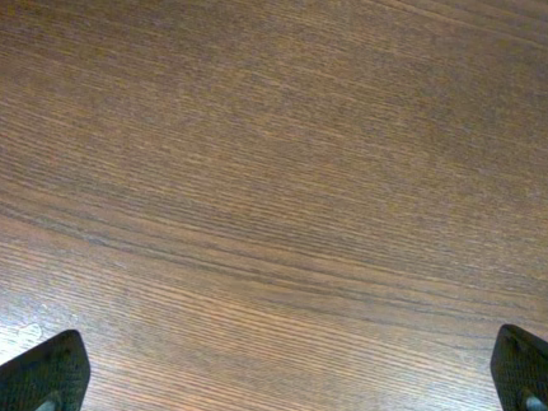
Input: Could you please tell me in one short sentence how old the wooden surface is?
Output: I can't tell its age from the photo.
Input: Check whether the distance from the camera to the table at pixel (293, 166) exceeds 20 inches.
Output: no
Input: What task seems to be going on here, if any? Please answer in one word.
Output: None
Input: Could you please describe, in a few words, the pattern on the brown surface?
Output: Streaky wood grain lines
